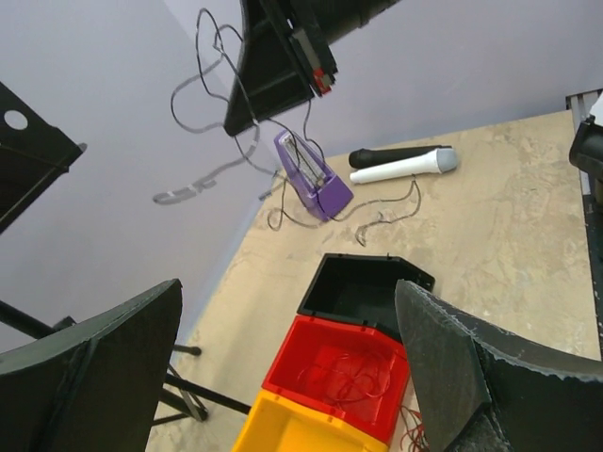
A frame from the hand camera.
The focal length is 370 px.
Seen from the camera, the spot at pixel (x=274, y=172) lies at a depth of 111.1 centimeters.
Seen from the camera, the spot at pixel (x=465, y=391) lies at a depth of 8.6 centimeters.
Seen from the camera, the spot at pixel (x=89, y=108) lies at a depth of 69.5 centimeters.
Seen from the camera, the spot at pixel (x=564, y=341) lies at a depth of 44.3 centimeters.
